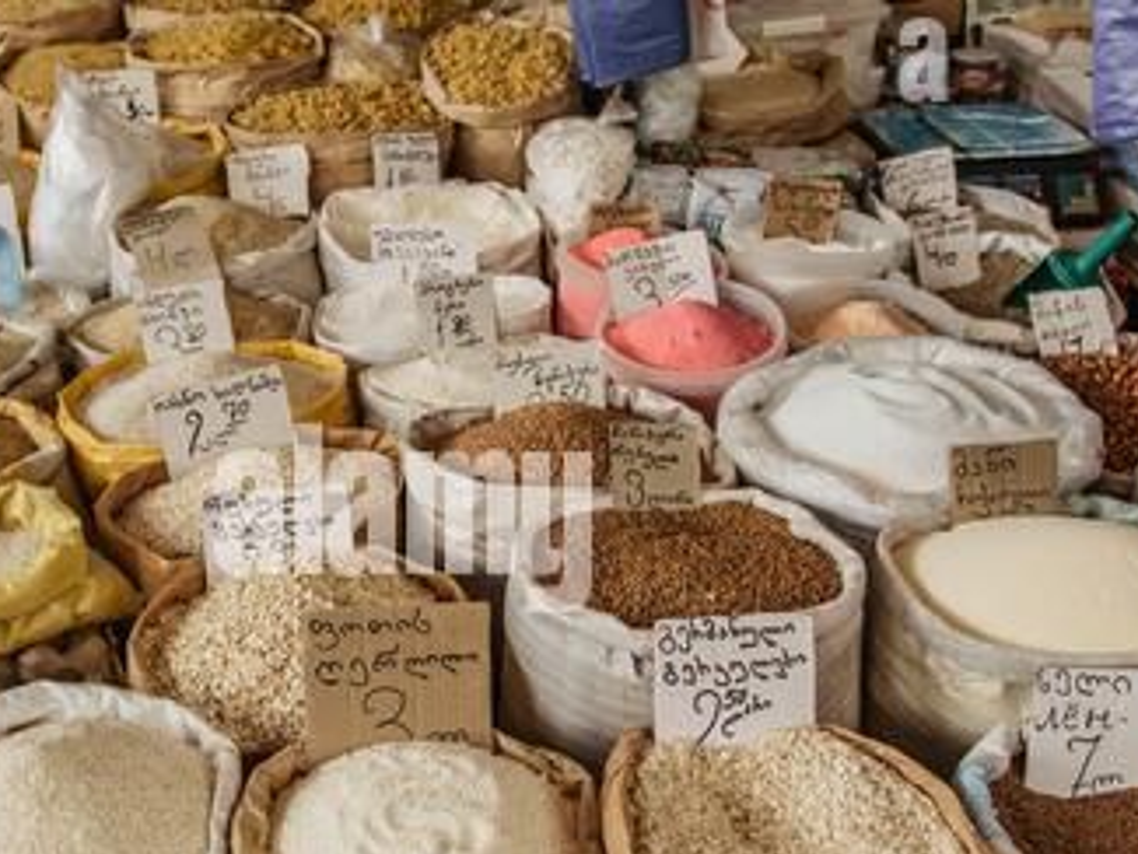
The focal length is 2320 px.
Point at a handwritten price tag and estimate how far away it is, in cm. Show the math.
Location: (397, 677)
Opposite edges: (306, 691), (488, 659)
Span in the image = √((488 − 306)² + (691 − 659)²) = 185 px
True span ≈ 20.9 cm
Depth = focal length × true span ÷ span in the image = 2320 × 20.9 ÷ 185 = 262.1 cm
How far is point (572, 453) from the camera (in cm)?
304.3
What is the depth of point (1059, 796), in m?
2.593
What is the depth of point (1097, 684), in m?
2.573
